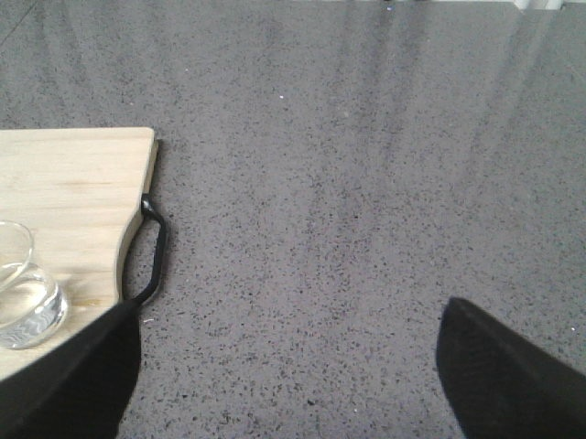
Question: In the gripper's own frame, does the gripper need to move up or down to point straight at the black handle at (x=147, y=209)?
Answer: Down

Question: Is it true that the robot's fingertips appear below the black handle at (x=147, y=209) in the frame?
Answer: Yes

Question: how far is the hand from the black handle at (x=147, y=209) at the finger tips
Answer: About 250mm

